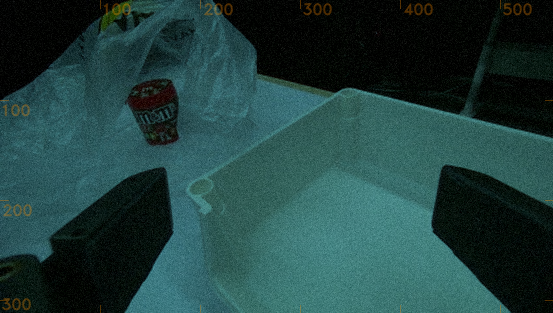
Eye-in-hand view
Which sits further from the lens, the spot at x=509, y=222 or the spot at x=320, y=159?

The spot at x=320, y=159

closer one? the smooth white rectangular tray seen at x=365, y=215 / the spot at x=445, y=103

The smooth white rectangular tray seen at x=365, y=215

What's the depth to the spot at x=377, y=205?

26.7 cm

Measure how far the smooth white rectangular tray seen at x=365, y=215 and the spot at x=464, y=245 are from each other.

18.3 cm

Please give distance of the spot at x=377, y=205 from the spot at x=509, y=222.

20.7 cm

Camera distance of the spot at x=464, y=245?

8.0 cm

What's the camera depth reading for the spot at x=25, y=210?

32.1 cm

